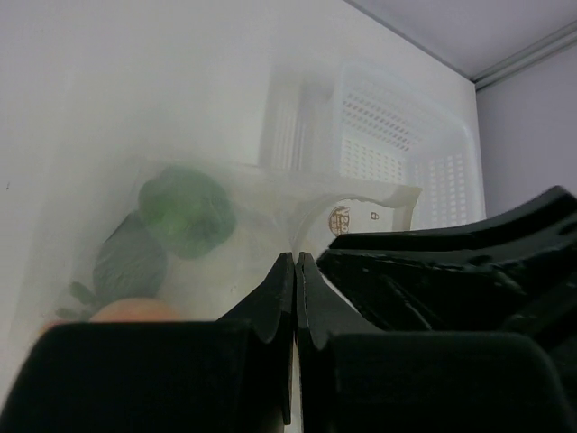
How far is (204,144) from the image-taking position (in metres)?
0.412

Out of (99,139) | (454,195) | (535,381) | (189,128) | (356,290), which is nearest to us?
(535,381)

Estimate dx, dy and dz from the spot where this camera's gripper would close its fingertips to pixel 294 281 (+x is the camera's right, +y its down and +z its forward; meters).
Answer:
(-0.001, 0.001, -0.039)

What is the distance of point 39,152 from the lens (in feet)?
1.063

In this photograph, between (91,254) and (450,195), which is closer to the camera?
(91,254)

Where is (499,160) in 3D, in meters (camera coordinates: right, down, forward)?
(0.437, -0.121, 0.741)

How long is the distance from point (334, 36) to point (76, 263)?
0.497 m

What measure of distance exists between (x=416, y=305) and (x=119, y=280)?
0.929 feet

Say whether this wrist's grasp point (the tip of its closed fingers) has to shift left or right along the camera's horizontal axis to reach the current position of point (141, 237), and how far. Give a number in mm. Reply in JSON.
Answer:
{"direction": "left", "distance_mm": 155}

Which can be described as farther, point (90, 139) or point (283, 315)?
point (90, 139)

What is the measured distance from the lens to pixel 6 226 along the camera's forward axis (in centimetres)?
30.1

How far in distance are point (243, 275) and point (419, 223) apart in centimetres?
30.6

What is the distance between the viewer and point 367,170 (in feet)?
1.779

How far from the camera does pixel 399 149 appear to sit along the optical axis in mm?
577

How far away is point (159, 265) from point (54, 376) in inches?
13.68

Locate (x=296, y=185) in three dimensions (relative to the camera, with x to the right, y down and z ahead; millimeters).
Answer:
(4, -42, 463)

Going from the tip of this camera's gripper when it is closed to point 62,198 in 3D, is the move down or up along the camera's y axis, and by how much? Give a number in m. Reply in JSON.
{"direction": "up", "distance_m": 0.037}

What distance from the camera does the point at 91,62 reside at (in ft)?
1.195

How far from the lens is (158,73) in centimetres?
40.0

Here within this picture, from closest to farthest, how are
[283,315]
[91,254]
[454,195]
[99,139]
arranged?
[283,315]
[91,254]
[99,139]
[454,195]

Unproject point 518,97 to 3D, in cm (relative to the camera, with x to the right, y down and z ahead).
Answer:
(47.4, -25.0, 73.1)

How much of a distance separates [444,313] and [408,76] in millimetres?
606

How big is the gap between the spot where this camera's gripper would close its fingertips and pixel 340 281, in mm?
45

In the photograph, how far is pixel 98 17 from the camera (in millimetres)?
377

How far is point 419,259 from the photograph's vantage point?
0.161 m

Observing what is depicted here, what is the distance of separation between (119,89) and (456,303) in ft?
1.250

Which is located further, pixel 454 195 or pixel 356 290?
pixel 454 195
